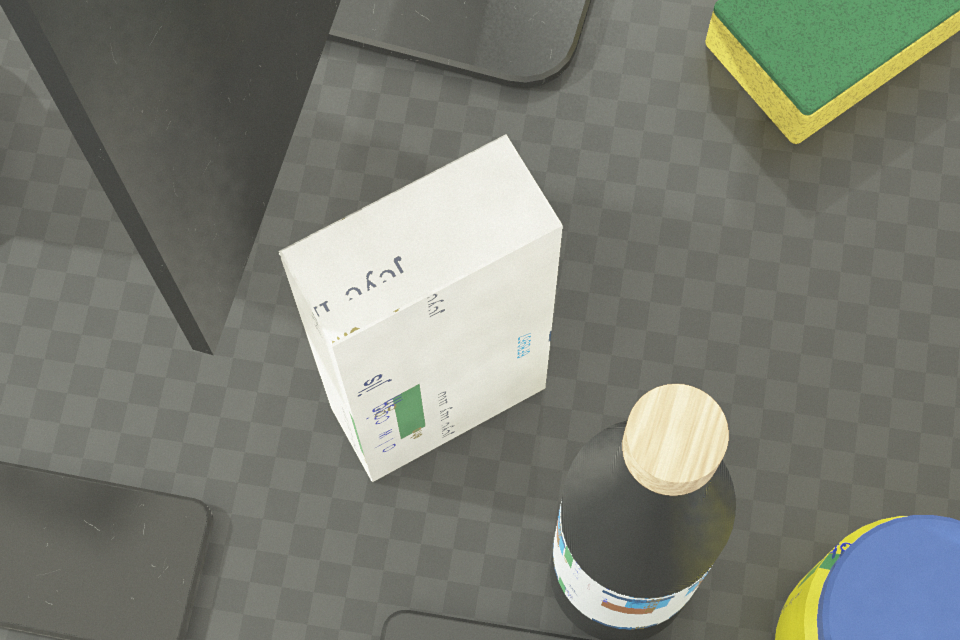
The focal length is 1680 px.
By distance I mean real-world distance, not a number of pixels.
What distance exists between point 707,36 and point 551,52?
0.074m

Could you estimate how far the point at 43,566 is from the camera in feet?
2.318

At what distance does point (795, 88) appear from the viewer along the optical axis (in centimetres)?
74.4

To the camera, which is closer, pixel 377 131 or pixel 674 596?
pixel 674 596

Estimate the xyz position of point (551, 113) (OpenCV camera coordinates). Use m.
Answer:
(0.033, -0.096, 0.781)

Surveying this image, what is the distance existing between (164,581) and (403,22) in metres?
0.280

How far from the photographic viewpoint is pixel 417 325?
0.569m

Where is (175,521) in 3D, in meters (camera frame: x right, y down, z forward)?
(-0.129, 0.086, 0.712)

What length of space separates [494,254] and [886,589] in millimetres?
198

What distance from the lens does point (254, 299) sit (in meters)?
0.753

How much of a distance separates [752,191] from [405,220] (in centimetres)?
26.1

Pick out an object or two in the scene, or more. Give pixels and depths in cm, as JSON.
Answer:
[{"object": "bottle", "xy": [643, 516], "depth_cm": 53.6}]

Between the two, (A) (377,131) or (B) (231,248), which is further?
(A) (377,131)

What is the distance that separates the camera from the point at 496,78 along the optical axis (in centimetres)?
77.9

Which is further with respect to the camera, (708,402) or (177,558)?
(177,558)

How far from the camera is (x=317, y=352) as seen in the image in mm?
630

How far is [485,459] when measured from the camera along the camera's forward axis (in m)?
0.728

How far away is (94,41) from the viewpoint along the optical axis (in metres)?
0.406
